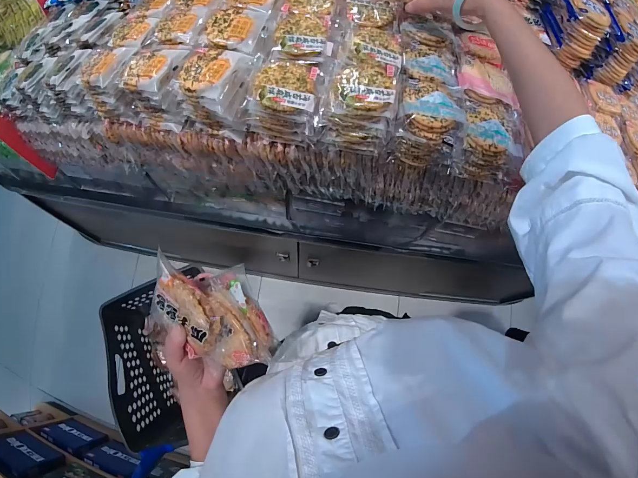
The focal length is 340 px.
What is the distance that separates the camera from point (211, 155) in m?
0.49

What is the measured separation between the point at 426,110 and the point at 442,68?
93 millimetres

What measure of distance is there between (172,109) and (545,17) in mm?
635

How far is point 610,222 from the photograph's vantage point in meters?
0.18

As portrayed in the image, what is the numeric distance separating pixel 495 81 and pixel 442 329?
35.6 centimetres

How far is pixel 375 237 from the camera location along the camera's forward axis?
754 millimetres

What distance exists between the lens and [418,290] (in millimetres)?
1323

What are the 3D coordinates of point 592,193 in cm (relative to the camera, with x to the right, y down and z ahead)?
(22.1, -3.5, 20.3)

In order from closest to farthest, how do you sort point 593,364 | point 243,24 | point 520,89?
point 593,364, point 520,89, point 243,24

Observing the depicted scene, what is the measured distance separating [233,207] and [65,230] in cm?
116.9

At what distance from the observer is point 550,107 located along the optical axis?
0.25 meters

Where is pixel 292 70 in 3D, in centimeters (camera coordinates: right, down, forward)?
(-3.3, -20.1, 36.4)

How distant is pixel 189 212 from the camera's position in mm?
811

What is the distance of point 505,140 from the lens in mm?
369

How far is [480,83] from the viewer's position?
1.265 ft

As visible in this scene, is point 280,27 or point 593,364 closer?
point 593,364

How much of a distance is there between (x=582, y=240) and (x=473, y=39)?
0.38 metres

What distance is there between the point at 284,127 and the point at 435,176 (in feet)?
0.76

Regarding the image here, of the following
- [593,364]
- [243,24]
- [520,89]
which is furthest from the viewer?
[243,24]

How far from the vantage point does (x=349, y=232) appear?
754 mm

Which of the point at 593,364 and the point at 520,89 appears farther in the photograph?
the point at 520,89

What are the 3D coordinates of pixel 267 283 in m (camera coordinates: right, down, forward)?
(-0.229, 0.200, 1.474)
